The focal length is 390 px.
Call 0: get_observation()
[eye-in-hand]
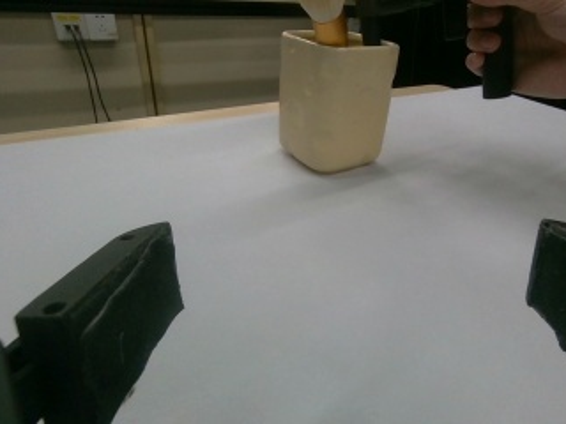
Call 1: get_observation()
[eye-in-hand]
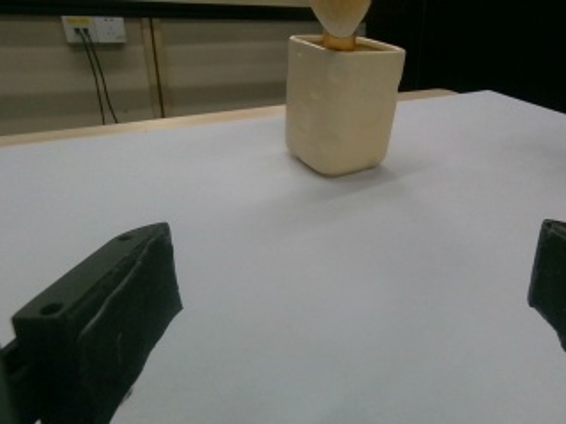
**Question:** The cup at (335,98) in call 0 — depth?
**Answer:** The depth of the cup at (335,98) in call 0 is 306 mm.

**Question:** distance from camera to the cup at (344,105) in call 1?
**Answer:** The distance between the camera and the cup at (344,105) in call 1 comes out to 311 mm.

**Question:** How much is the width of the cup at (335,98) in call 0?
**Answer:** To fit around the cup at (335,98) in call 0, the fingers should spread 98 mm.

